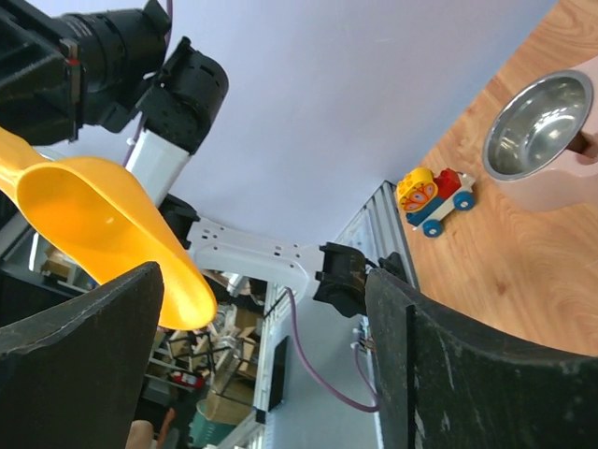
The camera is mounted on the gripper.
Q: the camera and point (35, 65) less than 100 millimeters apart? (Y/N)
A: N.
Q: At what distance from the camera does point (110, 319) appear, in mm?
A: 99 millimeters.
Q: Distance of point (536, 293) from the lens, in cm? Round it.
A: 43 centimeters.
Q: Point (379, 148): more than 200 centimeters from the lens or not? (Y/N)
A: N.
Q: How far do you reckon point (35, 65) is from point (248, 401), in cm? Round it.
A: 323 centimeters.
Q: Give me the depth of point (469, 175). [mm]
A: 577 millimeters.
